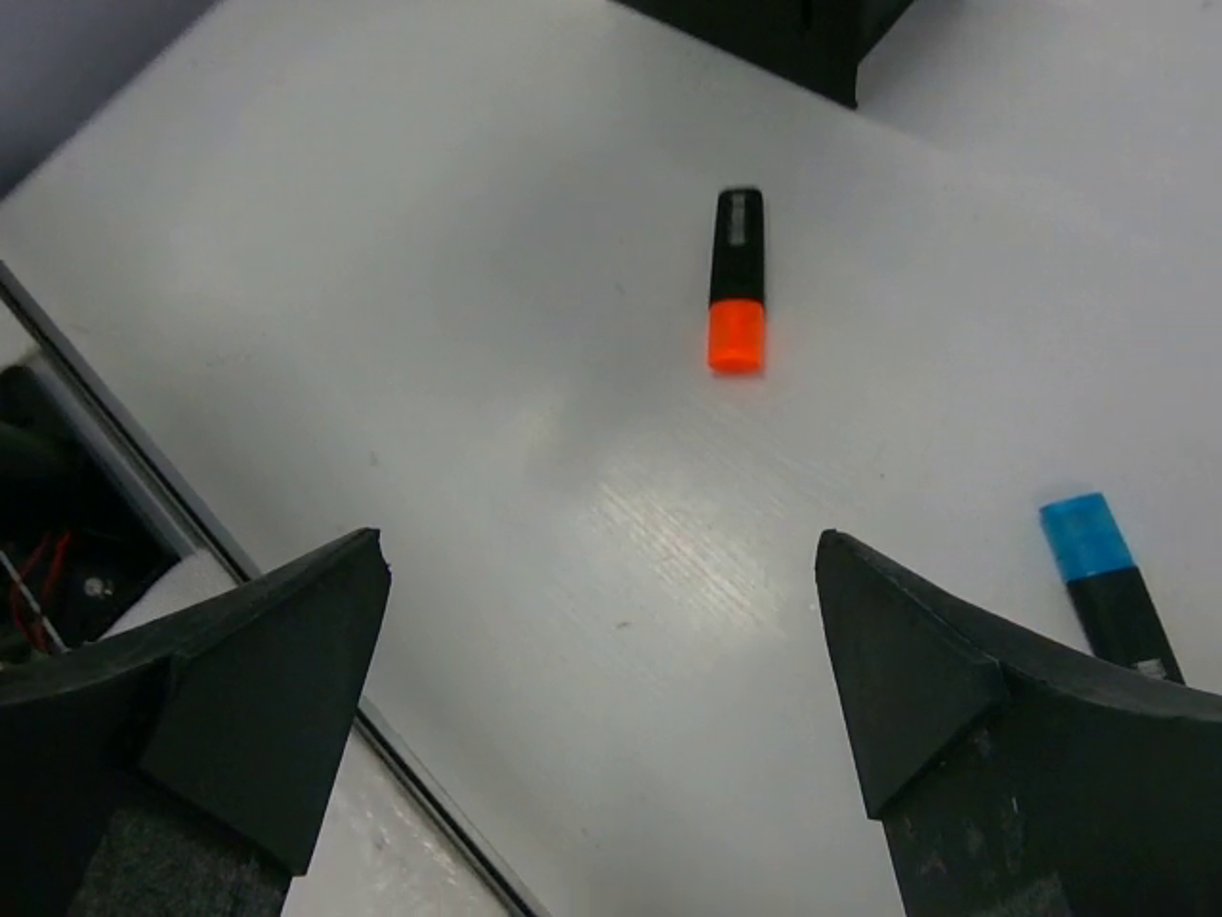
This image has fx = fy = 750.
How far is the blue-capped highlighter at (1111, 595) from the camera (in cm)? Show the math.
True size: about 2.7 cm
Endpoints: (1075, 611), (1142, 583)
Size in the image = sqrt((1142 - 1075)^2 + (611 - 583)^2) = 73 px
Distance from the camera = focal length * true size / size in the image = 750 * 2.7 / 73 = 27.7 cm
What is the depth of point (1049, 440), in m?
0.330
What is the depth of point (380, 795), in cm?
33.4
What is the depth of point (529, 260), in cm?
42.3
